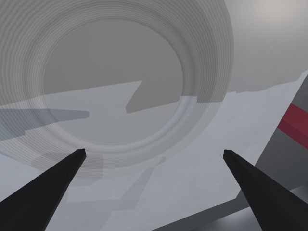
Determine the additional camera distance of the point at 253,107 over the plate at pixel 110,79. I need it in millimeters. 87 millimeters
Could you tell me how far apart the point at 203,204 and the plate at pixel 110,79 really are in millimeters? 397 millimeters
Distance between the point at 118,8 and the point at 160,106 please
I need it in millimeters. 92 millimeters
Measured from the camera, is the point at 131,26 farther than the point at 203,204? Nope
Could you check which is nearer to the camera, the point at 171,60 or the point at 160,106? The point at 171,60
